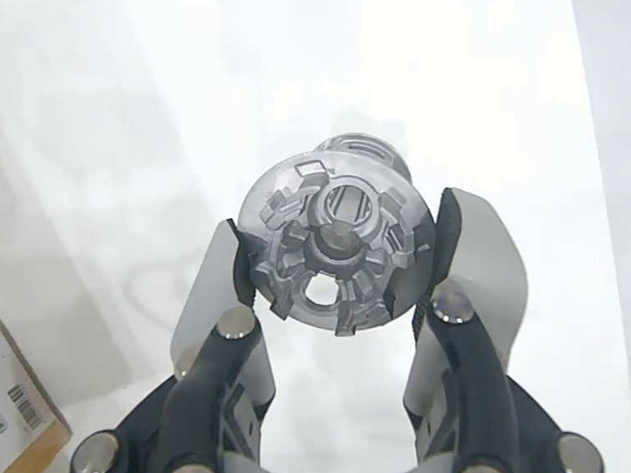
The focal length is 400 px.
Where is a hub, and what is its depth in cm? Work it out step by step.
Pixel: (326, 263)
Edge pixels: (298, 155), (378, 326)
Size in pixels = √((378 − 298)² + (326 − 155)²) = 189 px
Real size ≈ 5.1 cm
Distance = focal length × real size ÷ size in pixels = 400 × 5.1 ÷ 189 = 10.8 cm
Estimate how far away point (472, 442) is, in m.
0.062
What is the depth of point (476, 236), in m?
0.097
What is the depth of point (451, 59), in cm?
19.3
